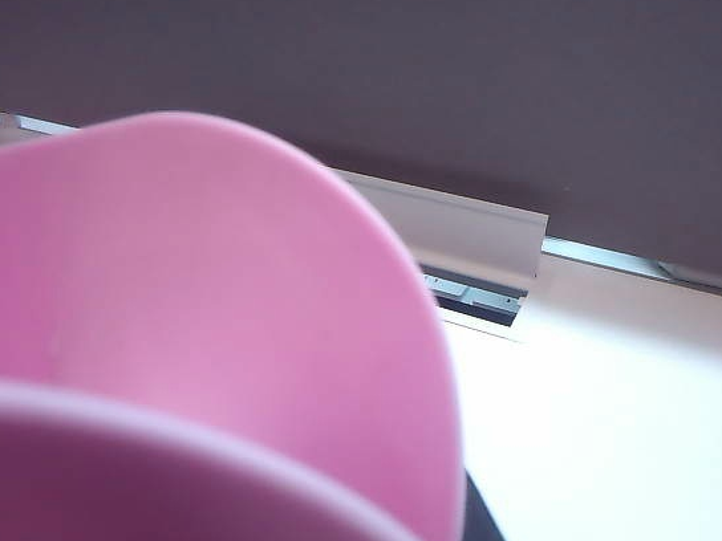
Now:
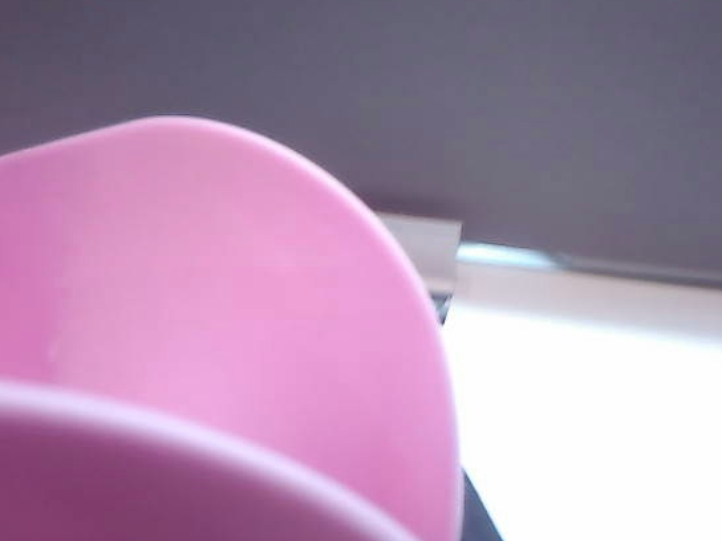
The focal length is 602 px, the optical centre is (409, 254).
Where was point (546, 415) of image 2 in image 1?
[610, 447]
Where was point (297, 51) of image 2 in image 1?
[391, 16]
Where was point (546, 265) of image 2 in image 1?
[647, 271]
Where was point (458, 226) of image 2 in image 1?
[544, 218]
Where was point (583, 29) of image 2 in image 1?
[717, 1]
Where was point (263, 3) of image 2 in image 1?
out of view
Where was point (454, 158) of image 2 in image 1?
[549, 142]
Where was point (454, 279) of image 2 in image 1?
[533, 275]
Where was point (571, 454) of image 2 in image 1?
[632, 499]
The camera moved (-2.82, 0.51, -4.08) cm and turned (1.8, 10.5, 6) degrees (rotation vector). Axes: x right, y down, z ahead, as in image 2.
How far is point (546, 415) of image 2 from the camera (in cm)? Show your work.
Same point in image 1: (610, 447)
Lens distortion: small
With the camera's turn undone = (610, 447) rotated by (-1.8, -10.5, -6) degrees = (514, 443)
Disparity in x = 514 - 546 = -32 px
Pixels from centre = 514 - 409 = 105 px
Depth = (focal length * move right - pixels from centre * move ahead) / disparity = (602 * (-2.82) - 105 * (-4.08)) / (-32) = (-1697.64 - (-428.4)) / (-32) = -1269.24 / (-32) = 39.7 cm
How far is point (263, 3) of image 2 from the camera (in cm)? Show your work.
Same point in image 1: out of view, so can't triangulate
Estimated depth ≈ 53.2 cm
